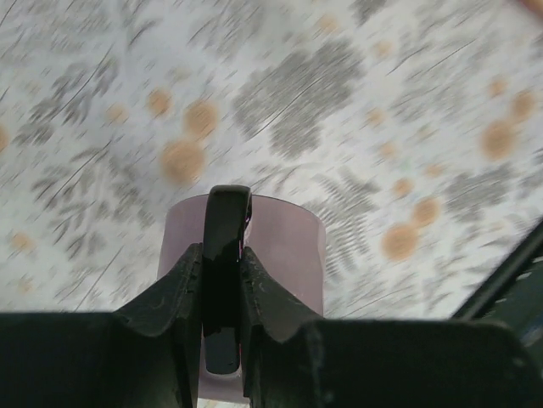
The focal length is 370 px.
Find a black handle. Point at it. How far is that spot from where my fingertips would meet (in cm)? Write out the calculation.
Where the fingertips would meet: at (220, 254), depth ~ 14.9 cm
Black handle: at (227, 216), depth ~ 12.9 cm
Ahead = object depth - fingertip depth = 12.9 - 14.9 = -2.0 cm
Right of the fingertips ~ 0.3 cm
Down from the fingertips ~ -1.6 cm
Total distance = sqrt(ahead**2 + right**2 + down**2) = sqrt((-2.0)**2 + 0.3**2 + (-1.6)**2) = 2.6 cm
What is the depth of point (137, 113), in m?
0.31
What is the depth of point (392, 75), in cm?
34.3
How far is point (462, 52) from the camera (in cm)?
35.0
